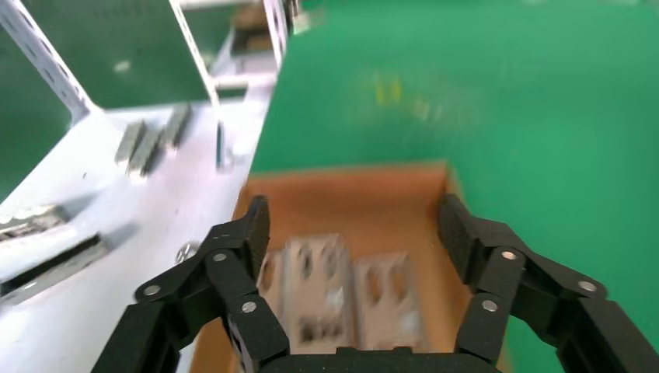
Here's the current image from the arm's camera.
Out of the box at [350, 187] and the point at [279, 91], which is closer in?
box at [350, 187]

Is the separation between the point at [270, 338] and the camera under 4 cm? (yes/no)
no

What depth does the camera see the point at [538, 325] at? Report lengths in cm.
10.9

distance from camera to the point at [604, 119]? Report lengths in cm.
36.9

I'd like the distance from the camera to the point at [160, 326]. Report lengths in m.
0.092

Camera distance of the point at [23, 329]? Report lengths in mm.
408

